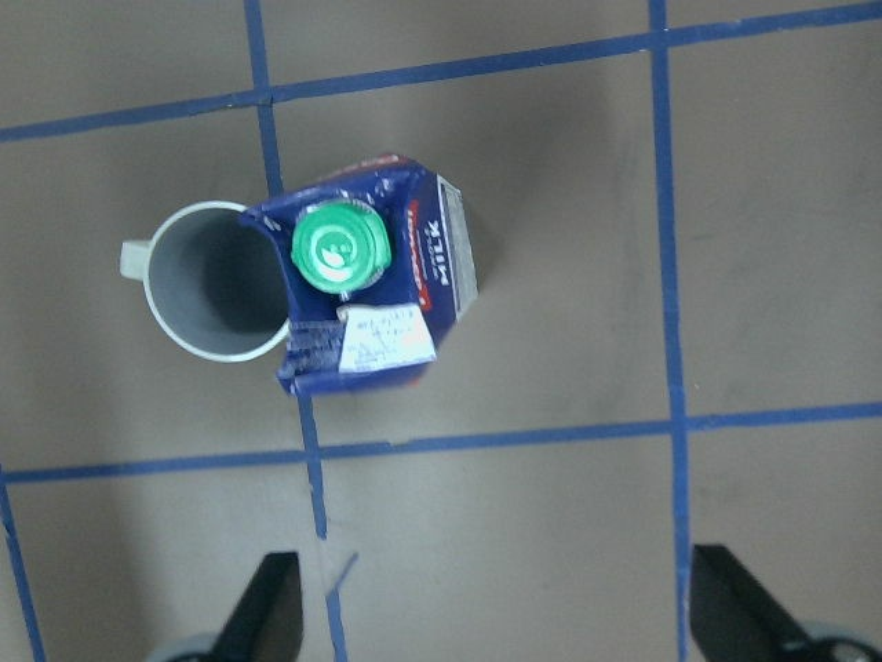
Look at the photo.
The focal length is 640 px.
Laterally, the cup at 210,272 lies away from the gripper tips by 6.0 in to the left.
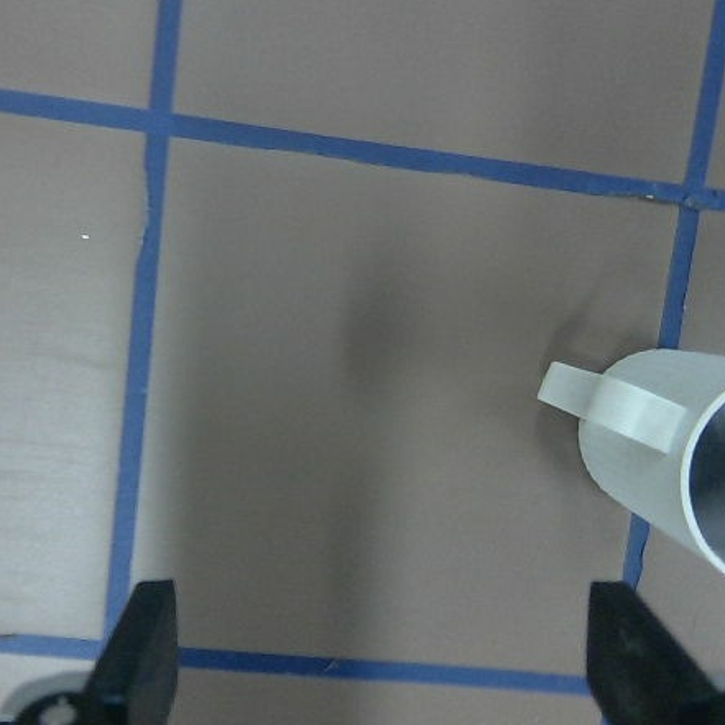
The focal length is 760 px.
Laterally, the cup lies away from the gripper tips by 6.8 in to the right.
